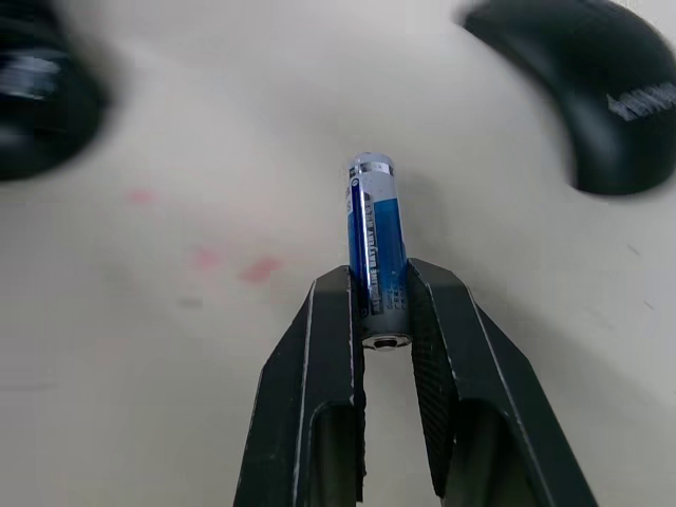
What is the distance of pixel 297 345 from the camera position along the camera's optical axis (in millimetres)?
68

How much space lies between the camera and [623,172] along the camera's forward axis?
14.4cm

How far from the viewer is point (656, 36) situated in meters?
0.154

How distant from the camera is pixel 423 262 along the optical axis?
9.3 centimetres

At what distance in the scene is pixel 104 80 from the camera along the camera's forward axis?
17.3 cm

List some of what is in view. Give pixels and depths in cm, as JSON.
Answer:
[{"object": "battery", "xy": [375, 247], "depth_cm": 9.7}]

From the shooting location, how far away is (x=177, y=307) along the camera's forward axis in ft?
0.424

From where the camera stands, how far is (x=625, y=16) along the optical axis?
6.28 inches

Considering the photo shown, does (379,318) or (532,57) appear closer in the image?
(379,318)

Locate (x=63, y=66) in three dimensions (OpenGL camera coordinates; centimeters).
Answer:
(-9.8, 6.6, -14.6)

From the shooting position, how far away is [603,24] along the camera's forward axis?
15.7 centimetres

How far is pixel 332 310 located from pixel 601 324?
0.312ft

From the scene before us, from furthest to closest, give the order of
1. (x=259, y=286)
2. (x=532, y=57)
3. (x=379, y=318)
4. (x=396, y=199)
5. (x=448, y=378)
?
(x=532, y=57) > (x=259, y=286) > (x=396, y=199) > (x=379, y=318) > (x=448, y=378)

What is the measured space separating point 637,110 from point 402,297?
0.405 ft

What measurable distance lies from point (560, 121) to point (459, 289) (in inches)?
4.58

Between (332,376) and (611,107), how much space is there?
149mm

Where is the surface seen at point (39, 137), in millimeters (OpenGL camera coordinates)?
(-106, 39, -144)
